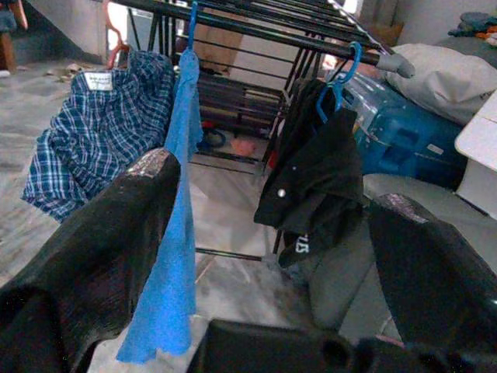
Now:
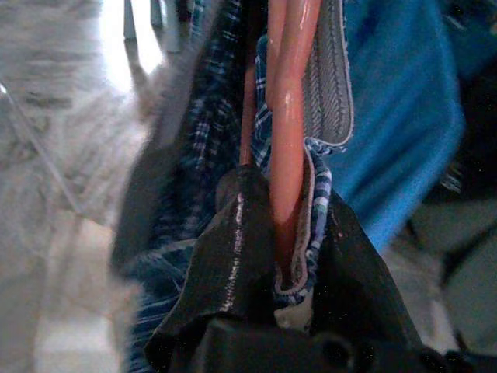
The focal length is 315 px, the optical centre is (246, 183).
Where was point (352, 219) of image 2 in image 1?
on the gripper
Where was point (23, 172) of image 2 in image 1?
out of view
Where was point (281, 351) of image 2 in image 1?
on the gripper
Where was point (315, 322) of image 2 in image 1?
on the gripper
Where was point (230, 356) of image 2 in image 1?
on the gripper
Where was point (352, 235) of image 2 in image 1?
on the gripper
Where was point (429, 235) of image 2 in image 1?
[316, 311]
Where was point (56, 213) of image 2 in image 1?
out of view
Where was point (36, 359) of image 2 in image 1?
out of view
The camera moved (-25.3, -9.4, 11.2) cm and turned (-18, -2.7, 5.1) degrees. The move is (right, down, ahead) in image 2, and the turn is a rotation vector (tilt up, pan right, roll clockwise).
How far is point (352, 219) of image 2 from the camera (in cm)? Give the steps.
Same point in image 1: it moves with the camera, so can't triangulate
Estimated depth ≈ 7.1 cm
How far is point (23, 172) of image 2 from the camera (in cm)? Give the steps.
Same point in image 1: out of view, so can't triangulate
Estimated depth ≈ 98.2 cm
